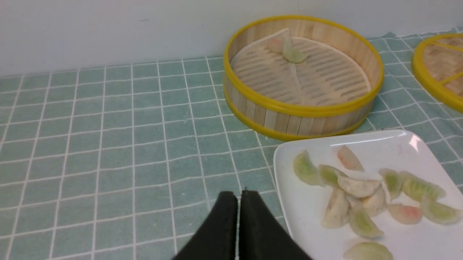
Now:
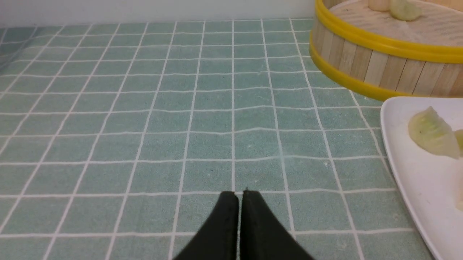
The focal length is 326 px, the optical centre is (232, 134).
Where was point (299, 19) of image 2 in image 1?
[214, 58]
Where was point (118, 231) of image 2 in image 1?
out of view
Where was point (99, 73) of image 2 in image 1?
[43, 134]
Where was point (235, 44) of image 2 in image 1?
[162, 90]
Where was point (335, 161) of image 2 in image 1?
hidden
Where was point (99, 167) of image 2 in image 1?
[65, 231]
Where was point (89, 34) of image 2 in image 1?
[23, 89]
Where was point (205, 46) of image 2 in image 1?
[136, 94]
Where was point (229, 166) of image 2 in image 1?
[170, 214]
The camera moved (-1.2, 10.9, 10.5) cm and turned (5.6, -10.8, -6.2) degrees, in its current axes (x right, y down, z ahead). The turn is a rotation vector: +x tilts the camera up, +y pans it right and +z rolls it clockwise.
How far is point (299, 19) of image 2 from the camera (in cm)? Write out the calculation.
Match in image 1: (214, 58)
Lens distortion: small
Without the rotation = (214, 58) rotated by (-5.6, 10.8, 6.2) degrees = (282, 92)
Shift in y = 92 - 19 = 73 px
Pixels from centre = 92 - 134 = -42 px
Depth = (focal length * move down - pixels from centre * move ahead) / shift = (326 * 10.9 - (-42) * 10.5) / 73 = (3553.4 - (-441)) / 73 = 3994.4 / 73 = 54.7 cm
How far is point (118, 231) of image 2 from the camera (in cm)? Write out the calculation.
Match in image 1: out of view, so can't triangulate
Depth by eye: about 26.2 cm
